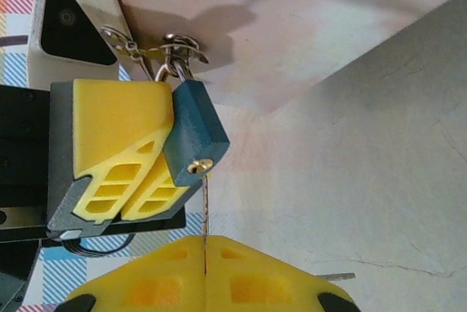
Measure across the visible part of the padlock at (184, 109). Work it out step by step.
Physical size ≈ 4.0 cm
Edge pixels: (170, 61), (204, 174)
Apparent size = √((204 - 170)² + (174 - 61)²) = 118 px
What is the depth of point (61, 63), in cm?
17.5
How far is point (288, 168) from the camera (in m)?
0.298
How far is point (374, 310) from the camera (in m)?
0.182
